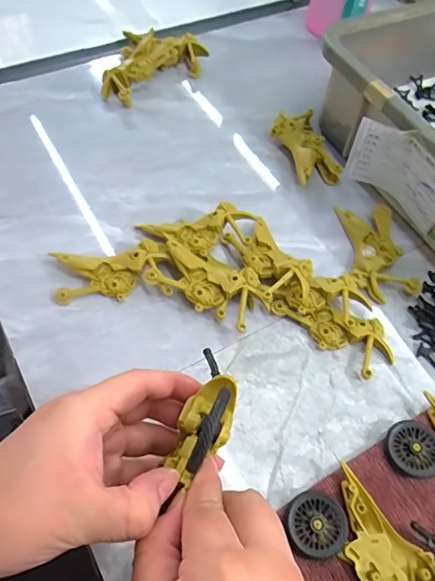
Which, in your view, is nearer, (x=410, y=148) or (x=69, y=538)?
(x=69, y=538)

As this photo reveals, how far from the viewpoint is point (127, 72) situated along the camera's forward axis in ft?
1.661

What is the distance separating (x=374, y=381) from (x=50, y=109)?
0.428 m

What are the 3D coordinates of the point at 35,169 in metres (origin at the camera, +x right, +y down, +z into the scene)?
(-0.177, -0.118, 0.446)

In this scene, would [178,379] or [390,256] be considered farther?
[390,256]

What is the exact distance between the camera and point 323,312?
373 millimetres

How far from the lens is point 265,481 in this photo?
1.009 ft

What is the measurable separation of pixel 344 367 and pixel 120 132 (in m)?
0.330

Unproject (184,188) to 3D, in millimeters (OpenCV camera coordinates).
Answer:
(-32, -98, 443)

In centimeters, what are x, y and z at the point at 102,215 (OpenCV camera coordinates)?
(-10.7, -7.0, 42.4)

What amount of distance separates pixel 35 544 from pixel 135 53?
500 mm

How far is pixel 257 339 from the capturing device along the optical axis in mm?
365

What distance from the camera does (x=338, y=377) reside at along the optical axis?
1.153 feet

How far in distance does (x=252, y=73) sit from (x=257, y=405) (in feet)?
1.363

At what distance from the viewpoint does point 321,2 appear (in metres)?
0.582

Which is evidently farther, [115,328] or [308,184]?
[308,184]

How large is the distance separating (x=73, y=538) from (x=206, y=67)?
1.731 ft

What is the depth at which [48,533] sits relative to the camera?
0.186 metres

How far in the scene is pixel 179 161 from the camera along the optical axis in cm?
46.3

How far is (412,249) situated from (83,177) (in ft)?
1.049

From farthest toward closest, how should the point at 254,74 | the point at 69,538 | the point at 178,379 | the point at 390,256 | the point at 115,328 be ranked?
the point at 254,74 → the point at 390,256 → the point at 115,328 → the point at 178,379 → the point at 69,538

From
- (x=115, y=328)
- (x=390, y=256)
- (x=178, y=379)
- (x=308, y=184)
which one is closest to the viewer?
(x=178, y=379)

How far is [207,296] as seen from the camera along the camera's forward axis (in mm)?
364
